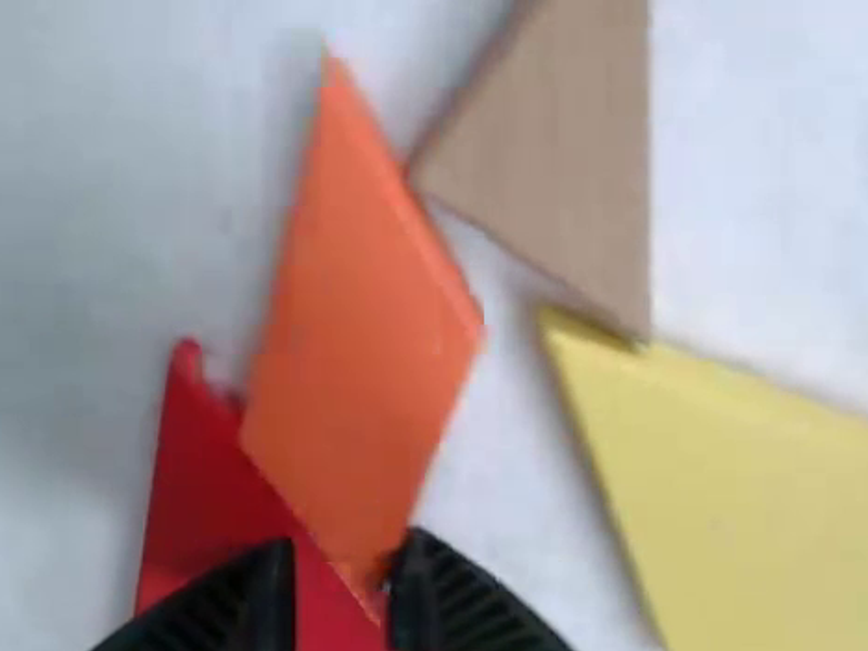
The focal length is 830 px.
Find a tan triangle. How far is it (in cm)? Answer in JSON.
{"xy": [562, 154], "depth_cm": 8.5}
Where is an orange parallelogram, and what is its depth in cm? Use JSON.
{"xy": [360, 370], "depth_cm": 10.6}
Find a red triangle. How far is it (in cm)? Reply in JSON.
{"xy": [221, 536], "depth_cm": 12.5}
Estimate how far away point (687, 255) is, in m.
0.090
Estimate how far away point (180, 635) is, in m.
0.104
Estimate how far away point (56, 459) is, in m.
0.119
